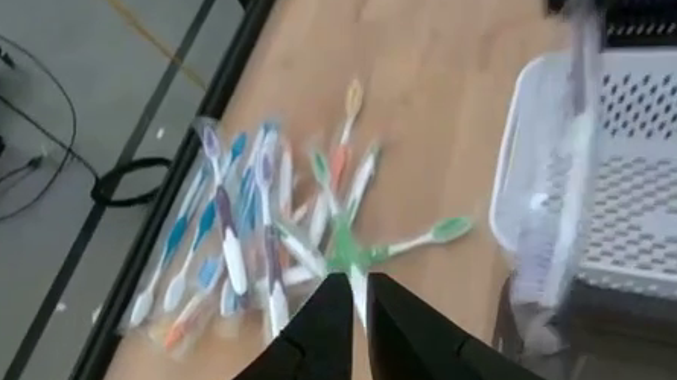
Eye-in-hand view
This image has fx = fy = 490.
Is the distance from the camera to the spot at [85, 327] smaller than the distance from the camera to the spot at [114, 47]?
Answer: yes
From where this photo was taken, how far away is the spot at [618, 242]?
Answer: about 13.4 inches
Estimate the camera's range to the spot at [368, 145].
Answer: about 17.7 inches
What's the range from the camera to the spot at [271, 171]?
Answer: about 16.9 inches
